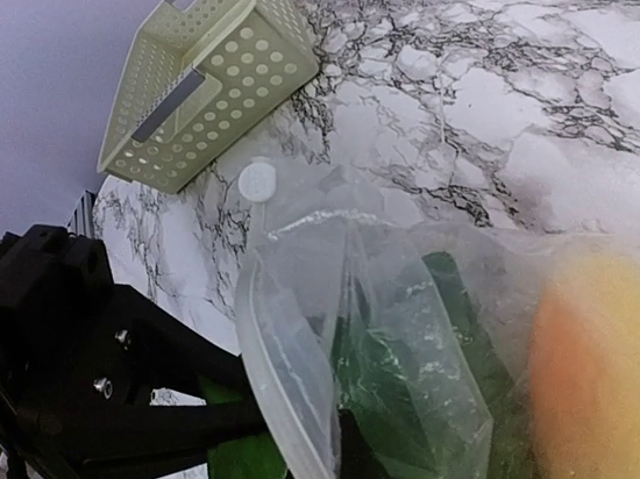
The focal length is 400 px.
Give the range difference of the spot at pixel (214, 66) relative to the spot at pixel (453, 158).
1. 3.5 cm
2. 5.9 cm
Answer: 2.
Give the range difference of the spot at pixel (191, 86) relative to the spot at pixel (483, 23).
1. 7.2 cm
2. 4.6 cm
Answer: 2.
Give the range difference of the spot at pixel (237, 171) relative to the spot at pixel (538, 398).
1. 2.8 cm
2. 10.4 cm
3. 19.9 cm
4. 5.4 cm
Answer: 3.
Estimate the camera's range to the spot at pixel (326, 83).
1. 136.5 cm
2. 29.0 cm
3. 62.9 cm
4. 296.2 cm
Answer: 2.
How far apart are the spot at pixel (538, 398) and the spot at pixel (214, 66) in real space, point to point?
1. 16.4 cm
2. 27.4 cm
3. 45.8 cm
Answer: 2.
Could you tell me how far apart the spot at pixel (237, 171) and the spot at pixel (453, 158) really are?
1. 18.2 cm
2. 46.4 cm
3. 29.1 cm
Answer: 1.
